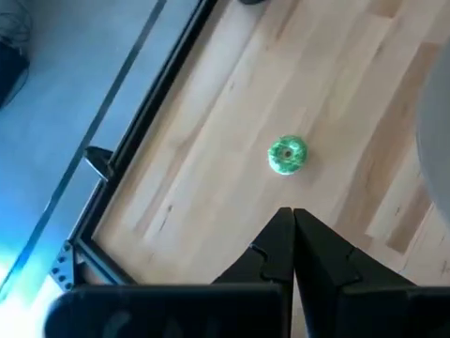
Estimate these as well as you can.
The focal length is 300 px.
(1) What's the green mini donut's width, in centimeters? Leave out the unit.
Solution: 4.7
(2) Depth reading at the green mini donut, in centimeters? Leave out the unit.
Solution: 37.2
